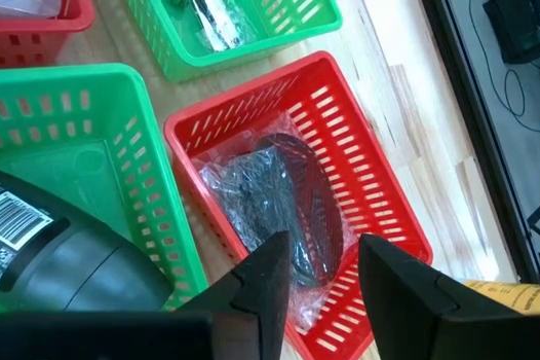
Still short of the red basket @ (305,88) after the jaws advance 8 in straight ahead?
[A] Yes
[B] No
B
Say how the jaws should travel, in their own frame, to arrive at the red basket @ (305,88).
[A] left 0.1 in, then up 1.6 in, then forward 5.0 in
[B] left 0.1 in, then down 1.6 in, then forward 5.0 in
A
